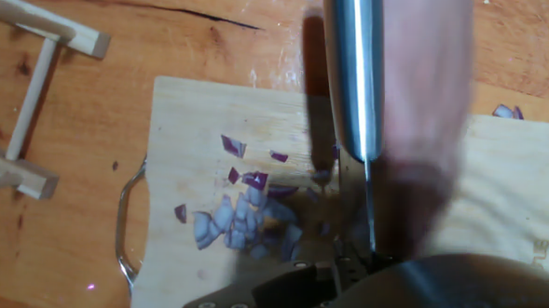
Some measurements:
What's the depth of point (x=102, y=287) in this frame? A rough figure will do. Don't use digits.
Answer: fourteen inches
How far off is point (x=86, y=63) from point (x=102, y=287)? A rough figure will do. Don't use digits.
Answer: seven inches
Taking depth into account, what's the distance between point (x=538, y=89) and point (x=318, y=20)? A rough figure will do. Don't use digits.
Answer: seven inches
